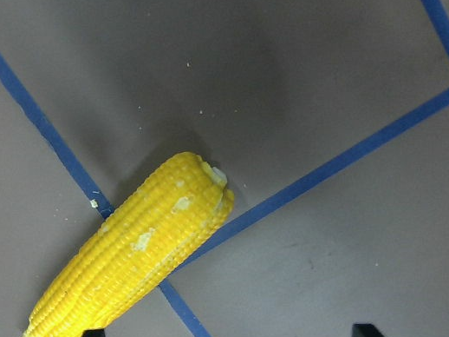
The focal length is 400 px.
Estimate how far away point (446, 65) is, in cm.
25.1
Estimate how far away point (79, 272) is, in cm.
24.0
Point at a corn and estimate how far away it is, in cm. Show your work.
Location: (184, 201)
Endpoints: (90, 239), (145, 294)
Apparent size = sqrt((145 - 90)^2 + (294 - 239)^2) = 78 px
True size: about 4.6 cm
Distance from the camera = focal length * true size / apparent size = 400 * 4.6 / 78 = 23.6 cm
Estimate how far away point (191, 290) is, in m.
0.287
